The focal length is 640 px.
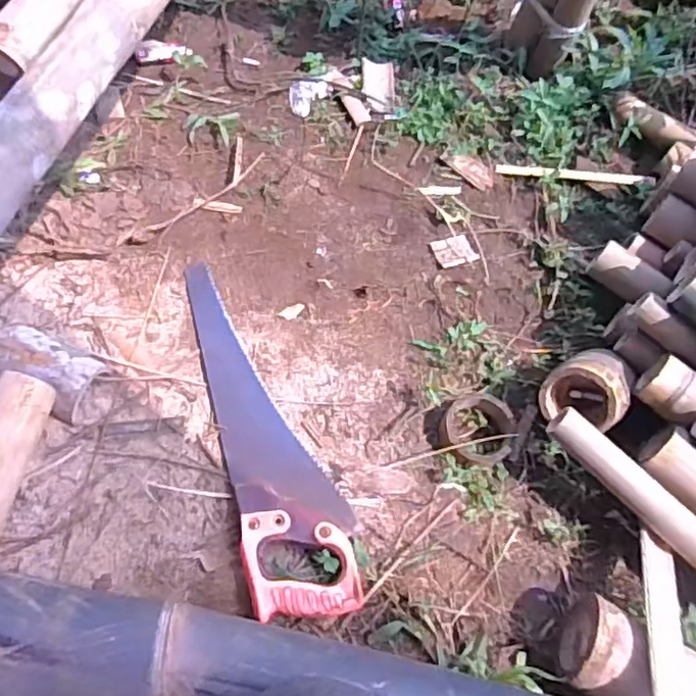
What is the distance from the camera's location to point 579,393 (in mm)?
754

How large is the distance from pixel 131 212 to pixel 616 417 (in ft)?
2.24

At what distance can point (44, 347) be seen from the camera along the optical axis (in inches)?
28.91

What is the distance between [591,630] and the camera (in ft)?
2.10

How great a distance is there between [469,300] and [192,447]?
40.9 centimetres

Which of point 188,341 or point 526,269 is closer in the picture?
point 188,341

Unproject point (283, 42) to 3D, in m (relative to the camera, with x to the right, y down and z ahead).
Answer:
(-0.114, -0.535, 1.075)

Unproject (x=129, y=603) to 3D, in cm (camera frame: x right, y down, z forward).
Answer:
(-18.4, 21.3, 54.4)

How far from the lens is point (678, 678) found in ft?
1.97

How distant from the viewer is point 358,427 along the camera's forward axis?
77.7 cm

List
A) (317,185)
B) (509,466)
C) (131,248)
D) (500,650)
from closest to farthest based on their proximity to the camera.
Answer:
(500,650), (509,466), (131,248), (317,185)

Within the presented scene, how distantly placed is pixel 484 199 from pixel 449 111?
0.531 ft

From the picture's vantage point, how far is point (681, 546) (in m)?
0.69

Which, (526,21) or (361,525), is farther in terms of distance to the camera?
(526,21)

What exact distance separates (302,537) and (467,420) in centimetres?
24.3

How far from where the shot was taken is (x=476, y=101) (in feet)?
3.34

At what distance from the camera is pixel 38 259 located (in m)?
0.84

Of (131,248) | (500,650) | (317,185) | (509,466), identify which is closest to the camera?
(500,650)

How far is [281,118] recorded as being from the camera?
99.4 centimetres

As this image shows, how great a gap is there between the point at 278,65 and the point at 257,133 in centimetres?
15.7

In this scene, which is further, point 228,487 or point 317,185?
point 317,185

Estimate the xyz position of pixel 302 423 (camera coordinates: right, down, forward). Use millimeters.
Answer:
(-55, 89, 772)

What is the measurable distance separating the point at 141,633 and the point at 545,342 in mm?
604
